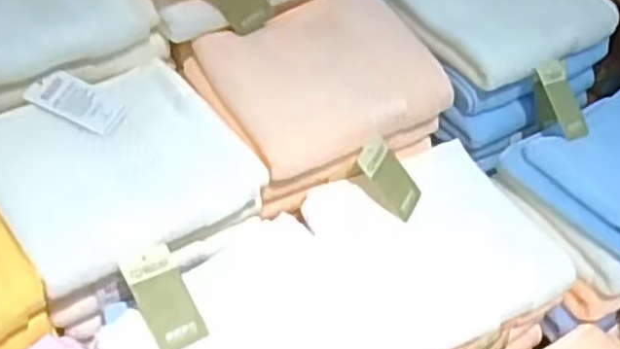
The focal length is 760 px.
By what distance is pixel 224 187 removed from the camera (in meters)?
0.615

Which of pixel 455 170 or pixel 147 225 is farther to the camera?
pixel 455 170

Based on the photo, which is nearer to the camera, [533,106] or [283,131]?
[283,131]

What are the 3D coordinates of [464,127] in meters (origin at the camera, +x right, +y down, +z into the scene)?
(0.152, -0.046, 0.745)

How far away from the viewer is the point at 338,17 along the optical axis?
725mm

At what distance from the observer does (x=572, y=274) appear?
2.152ft

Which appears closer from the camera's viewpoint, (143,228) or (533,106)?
(143,228)

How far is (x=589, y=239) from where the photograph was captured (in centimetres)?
65.8

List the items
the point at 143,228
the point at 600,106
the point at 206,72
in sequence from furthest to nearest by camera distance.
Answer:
the point at 600,106, the point at 206,72, the point at 143,228

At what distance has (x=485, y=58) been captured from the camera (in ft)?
2.310

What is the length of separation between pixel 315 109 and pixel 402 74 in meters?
0.088

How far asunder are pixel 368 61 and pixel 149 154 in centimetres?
21.4

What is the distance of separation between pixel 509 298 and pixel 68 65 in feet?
1.373

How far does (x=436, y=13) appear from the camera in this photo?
0.734 m

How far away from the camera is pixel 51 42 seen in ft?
2.070

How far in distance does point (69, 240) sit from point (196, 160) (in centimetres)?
11.5

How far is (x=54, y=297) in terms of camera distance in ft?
1.837

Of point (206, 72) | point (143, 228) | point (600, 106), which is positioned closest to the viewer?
point (143, 228)

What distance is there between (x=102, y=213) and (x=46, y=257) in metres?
0.053

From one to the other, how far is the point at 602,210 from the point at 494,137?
137mm

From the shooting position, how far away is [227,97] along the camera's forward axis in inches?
25.91

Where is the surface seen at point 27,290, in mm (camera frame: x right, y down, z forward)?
(-195, 80, 535)

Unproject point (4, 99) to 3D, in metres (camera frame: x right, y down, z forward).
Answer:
(-0.254, -0.062, 0.643)
